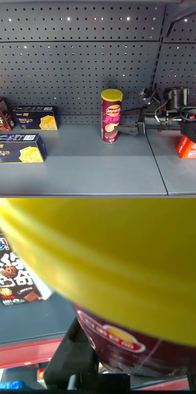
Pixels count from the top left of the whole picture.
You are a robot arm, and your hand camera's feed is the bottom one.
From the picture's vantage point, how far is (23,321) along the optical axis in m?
0.35

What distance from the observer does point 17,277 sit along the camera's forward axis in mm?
329

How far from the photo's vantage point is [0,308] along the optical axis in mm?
375

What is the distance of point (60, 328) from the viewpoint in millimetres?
329

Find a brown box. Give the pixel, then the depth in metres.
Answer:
(7, 268), 0.316 metres

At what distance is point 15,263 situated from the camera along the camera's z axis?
0.31 meters

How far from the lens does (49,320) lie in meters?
0.34

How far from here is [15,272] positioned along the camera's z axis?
0.32 meters

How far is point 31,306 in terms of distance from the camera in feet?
1.22
